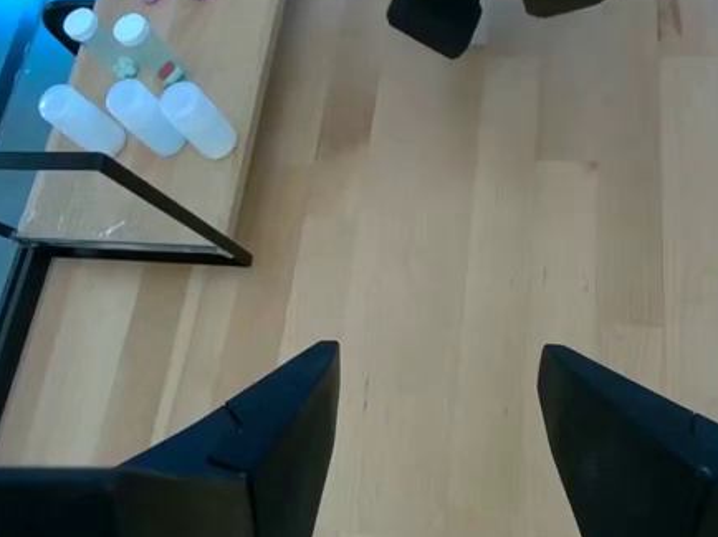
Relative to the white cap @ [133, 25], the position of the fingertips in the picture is lower.
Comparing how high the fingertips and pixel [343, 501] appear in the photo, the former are higher.
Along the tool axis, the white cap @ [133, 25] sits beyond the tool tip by 0.36m.
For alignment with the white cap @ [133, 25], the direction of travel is left.
